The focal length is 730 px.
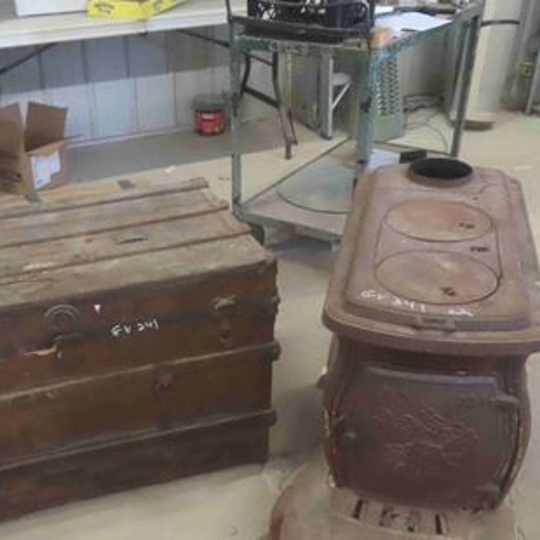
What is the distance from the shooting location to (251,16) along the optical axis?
2640 millimetres

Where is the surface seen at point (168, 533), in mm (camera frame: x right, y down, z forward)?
(-245, 638, 1702)

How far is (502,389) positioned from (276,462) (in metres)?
0.73

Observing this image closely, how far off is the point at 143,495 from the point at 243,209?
1.43 metres

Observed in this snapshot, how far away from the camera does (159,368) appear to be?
170cm

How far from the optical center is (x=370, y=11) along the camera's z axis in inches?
97.2

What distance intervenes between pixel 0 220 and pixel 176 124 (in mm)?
2682

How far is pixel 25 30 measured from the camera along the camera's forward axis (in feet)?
10.3

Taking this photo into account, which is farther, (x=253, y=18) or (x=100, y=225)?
(x=253, y=18)

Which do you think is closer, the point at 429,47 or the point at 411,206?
the point at 411,206

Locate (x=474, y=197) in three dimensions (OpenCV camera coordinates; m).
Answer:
(0.48, -0.16, 1.83)

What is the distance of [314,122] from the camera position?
443 centimetres

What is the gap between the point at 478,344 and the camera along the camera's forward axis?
1.33 meters

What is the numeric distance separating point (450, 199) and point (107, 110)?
285 cm

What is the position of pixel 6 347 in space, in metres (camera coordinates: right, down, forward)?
(-0.57, 0.16, 1.53)

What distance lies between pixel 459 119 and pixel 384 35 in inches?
34.0

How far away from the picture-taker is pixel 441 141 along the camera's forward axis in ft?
13.8

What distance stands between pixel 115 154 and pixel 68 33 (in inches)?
36.2

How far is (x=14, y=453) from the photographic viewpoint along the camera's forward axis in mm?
1648

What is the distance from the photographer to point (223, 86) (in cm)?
453

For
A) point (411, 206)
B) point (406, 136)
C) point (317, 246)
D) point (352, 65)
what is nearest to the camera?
point (411, 206)

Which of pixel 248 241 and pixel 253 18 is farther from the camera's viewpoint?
pixel 253 18

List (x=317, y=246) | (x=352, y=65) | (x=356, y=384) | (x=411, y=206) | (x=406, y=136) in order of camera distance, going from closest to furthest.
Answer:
(x=356, y=384), (x=411, y=206), (x=352, y=65), (x=317, y=246), (x=406, y=136)
